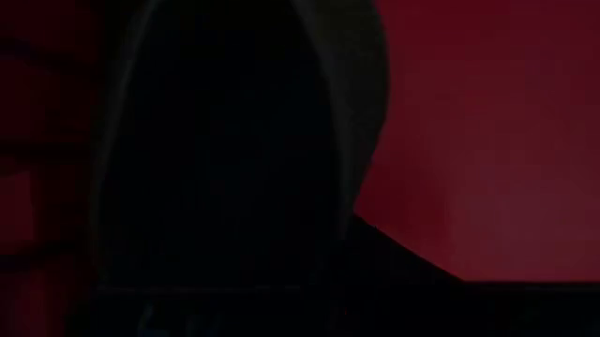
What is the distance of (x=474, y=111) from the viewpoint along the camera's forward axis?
0.12 metres

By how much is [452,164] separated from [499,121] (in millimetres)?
25

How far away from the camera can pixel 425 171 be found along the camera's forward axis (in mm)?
122

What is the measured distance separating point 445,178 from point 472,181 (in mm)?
10

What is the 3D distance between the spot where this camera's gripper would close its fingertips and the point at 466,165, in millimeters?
61

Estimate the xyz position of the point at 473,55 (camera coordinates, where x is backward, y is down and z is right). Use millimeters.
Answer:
(-121, -46, 69)

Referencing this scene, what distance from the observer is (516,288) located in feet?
0.11

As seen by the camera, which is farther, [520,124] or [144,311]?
[520,124]

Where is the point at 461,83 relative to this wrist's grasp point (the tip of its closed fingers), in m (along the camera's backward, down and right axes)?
(-0.011, -0.054, 0.054)

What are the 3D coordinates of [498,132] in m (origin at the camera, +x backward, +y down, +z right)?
(-0.120, -0.016, 0.078)

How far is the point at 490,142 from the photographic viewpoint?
0.12 metres

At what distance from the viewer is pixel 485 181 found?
0.394 feet

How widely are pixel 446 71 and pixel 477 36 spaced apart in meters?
0.02

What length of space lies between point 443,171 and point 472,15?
6.4 cm

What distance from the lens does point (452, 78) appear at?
12.1 centimetres

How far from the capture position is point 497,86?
120 mm

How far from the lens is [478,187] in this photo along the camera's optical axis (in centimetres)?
12.0

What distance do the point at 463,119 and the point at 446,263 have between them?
0.191 feet

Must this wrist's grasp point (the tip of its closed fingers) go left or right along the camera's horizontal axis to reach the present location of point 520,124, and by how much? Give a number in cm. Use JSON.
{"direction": "right", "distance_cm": 7.6}

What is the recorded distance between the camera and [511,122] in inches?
4.69

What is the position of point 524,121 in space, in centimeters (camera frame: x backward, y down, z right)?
(-11.9, -2.0, 8.8)

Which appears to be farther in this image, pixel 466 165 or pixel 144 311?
pixel 466 165
